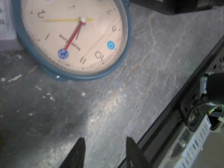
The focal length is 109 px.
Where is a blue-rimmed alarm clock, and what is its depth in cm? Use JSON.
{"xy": [72, 26], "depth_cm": 12.0}
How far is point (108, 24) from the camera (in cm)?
13.7
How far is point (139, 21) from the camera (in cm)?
19.4
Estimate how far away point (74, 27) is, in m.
0.121
